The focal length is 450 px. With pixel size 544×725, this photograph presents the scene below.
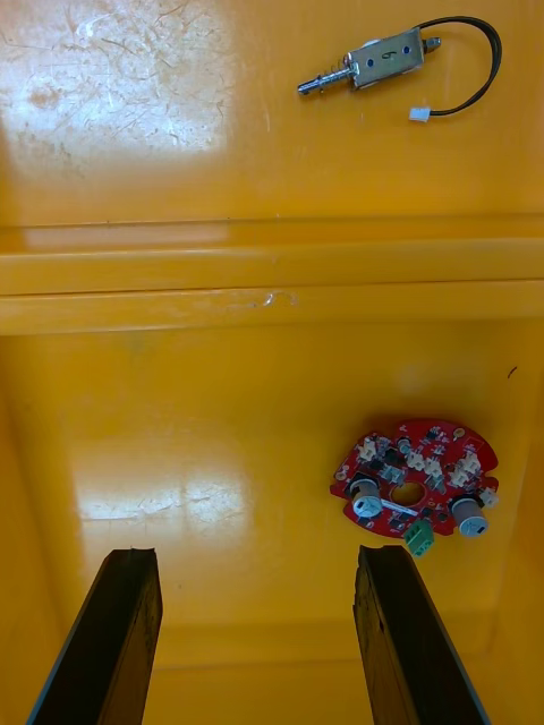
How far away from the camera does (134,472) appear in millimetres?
259

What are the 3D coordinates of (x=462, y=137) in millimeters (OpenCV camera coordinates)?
(93, -99, 204)

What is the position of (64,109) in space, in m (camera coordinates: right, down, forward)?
(-0.088, -0.108, 0.196)

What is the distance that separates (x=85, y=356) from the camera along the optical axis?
0.769 ft

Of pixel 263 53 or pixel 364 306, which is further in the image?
pixel 263 53

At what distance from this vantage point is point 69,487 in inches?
10.30

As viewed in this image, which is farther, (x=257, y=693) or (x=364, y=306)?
(x=257, y=693)

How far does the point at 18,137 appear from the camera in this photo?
0.655ft

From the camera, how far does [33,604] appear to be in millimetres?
270

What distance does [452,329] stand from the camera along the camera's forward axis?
0.234 metres

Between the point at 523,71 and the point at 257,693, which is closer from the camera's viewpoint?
the point at 523,71

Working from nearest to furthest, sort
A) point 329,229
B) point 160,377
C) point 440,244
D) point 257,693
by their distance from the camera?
point 440,244 → point 329,229 → point 160,377 → point 257,693

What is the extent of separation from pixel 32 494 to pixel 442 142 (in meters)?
0.291

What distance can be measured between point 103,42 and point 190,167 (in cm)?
6.1

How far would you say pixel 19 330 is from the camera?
0.166 m

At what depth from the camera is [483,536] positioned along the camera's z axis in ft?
0.921

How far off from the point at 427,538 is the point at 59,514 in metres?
0.220

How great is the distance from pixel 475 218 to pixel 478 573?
0.750 feet

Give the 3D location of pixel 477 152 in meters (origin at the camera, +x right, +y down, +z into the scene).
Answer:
(0.101, -0.093, 0.206)

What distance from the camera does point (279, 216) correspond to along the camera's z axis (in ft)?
0.700

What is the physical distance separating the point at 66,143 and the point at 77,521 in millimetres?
212

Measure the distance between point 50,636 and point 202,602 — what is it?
3.93 inches

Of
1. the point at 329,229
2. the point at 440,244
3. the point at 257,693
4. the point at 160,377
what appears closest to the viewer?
the point at 440,244
